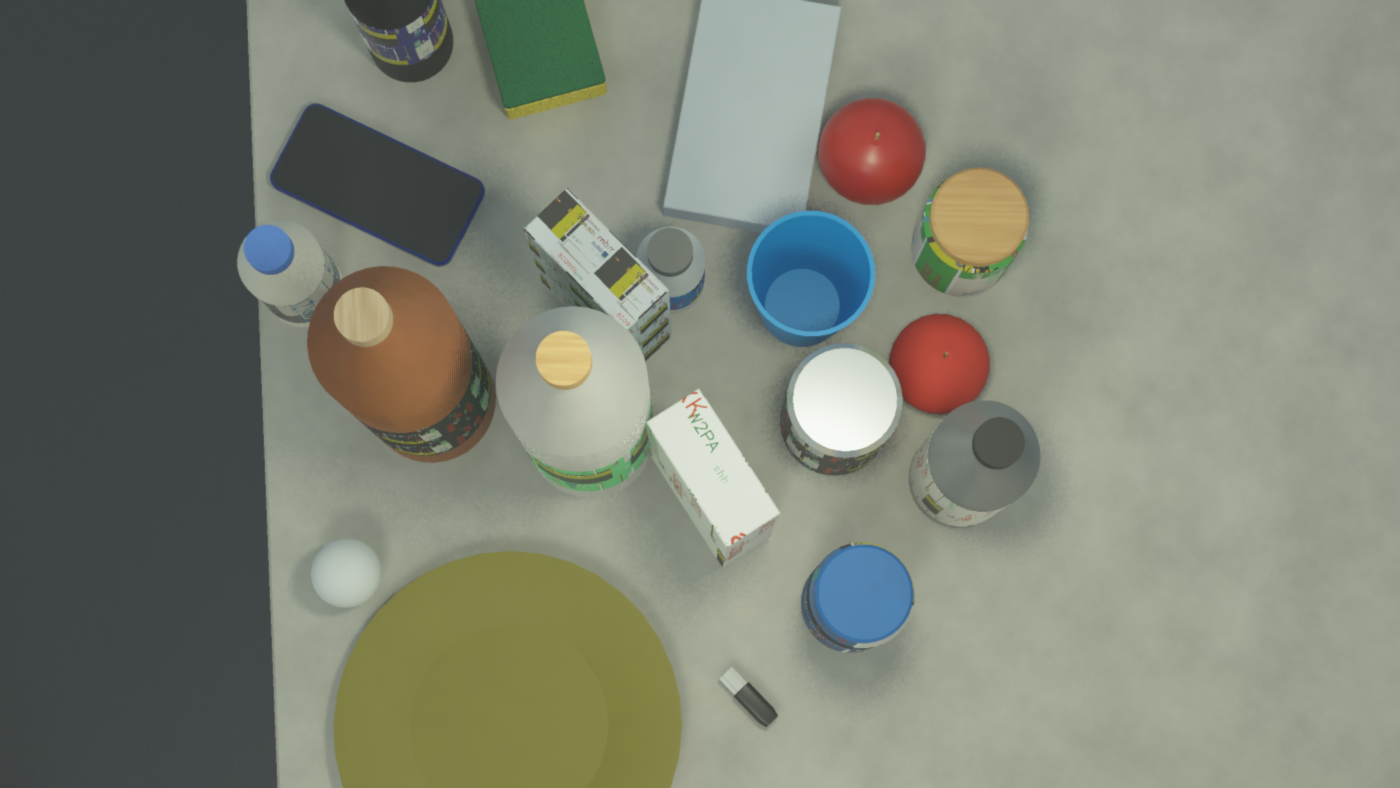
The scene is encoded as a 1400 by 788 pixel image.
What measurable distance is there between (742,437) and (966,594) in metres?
0.187

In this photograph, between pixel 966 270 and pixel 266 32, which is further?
pixel 266 32

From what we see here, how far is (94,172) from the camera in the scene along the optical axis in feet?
7.621

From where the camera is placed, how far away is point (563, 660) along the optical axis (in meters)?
1.405

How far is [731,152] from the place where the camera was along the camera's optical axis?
143.5 cm

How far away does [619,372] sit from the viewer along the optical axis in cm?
117.4

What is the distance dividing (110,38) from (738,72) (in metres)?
1.152

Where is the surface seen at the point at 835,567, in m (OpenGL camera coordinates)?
(0.084, -0.108, -1.288)

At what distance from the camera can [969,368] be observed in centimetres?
138.1

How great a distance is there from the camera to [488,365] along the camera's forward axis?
143.9cm

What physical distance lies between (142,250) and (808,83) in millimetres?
1113

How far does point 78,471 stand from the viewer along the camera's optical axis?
2.272 m

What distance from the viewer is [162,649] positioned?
7.359ft

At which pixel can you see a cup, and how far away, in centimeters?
[810,276], 144.6 centimeters

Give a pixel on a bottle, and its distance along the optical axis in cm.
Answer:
[286,270], 133.5 cm

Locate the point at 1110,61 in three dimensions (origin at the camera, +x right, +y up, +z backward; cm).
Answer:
(29.1, 23.6, -147.4)

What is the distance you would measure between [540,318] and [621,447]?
0.094 m
